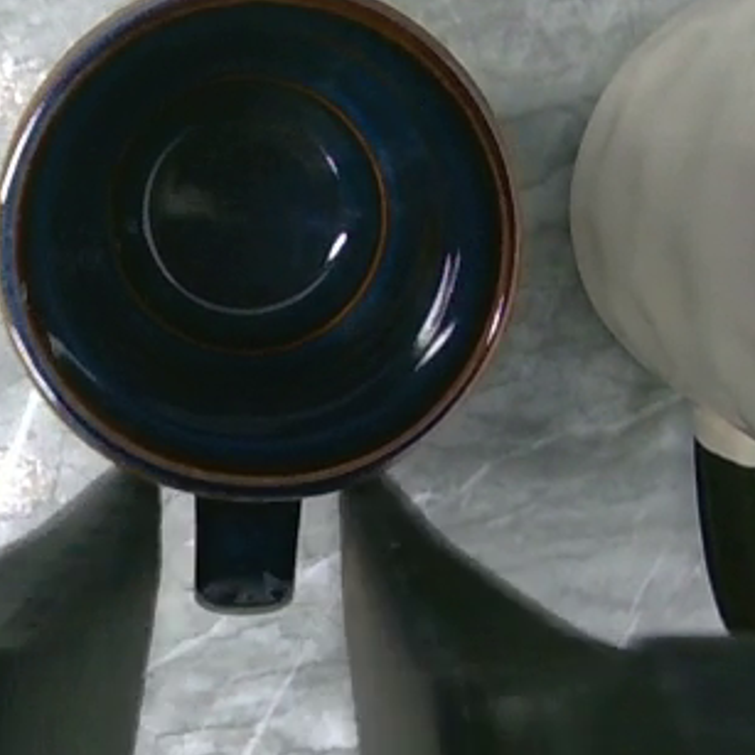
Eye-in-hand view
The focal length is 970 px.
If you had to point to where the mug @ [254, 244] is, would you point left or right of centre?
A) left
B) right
A

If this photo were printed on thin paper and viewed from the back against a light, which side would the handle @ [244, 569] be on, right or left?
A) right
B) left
A

